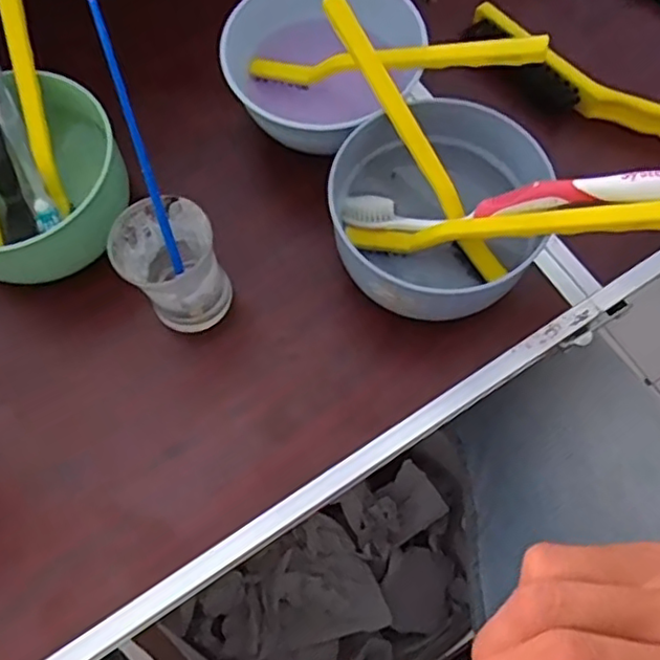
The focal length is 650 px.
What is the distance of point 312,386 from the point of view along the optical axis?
1.136ft

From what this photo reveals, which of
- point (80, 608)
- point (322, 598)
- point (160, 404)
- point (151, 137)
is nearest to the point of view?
point (80, 608)

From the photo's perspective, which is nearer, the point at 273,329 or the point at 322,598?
the point at 273,329

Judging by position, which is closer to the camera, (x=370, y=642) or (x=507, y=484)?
(x=507, y=484)

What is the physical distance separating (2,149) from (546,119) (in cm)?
32.2

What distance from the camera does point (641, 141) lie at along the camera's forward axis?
0.402 m

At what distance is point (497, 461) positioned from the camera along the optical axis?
443 mm

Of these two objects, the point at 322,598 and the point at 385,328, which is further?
the point at 322,598

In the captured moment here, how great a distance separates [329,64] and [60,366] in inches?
8.98

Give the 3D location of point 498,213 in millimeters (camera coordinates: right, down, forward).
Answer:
(83, -57, 321)

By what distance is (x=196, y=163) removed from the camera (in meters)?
0.400

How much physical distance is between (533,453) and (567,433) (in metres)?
0.026

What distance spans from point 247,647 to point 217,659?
6.3cm

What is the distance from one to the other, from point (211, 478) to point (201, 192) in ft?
0.565

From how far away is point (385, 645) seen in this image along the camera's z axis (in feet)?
2.420

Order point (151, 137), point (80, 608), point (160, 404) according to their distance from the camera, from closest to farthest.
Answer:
1. point (80, 608)
2. point (160, 404)
3. point (151, 137)

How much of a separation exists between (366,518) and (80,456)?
0.487 m

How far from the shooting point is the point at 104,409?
34.8 cm

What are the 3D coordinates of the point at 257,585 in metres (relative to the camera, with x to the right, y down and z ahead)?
(-0.082, 0.289, 0.738)

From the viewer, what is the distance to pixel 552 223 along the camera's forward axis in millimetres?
311

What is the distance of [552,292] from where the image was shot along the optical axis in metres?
0.364

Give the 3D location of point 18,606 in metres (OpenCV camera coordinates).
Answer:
(-0.148, 0.131, 0.310)

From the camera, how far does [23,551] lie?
1.050ft
